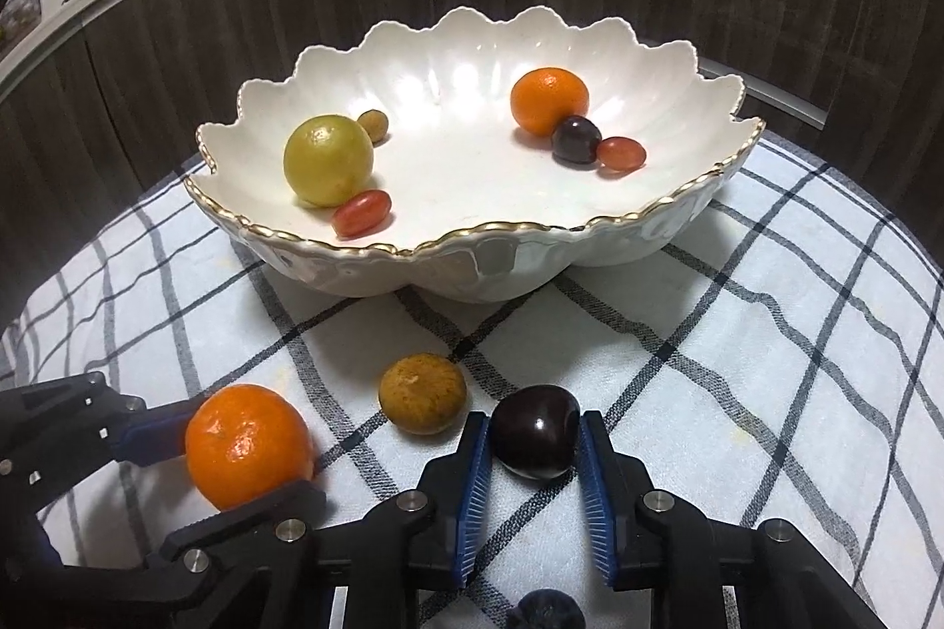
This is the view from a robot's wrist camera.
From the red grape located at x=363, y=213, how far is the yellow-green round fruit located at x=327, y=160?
~3.2cm

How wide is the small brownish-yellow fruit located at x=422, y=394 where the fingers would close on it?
~2.6cm

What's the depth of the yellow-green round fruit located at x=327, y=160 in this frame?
~16.4cm

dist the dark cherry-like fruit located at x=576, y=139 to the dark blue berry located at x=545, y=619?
~20.9cm

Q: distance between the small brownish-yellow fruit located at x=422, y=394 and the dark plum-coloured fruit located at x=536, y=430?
~3.5cm

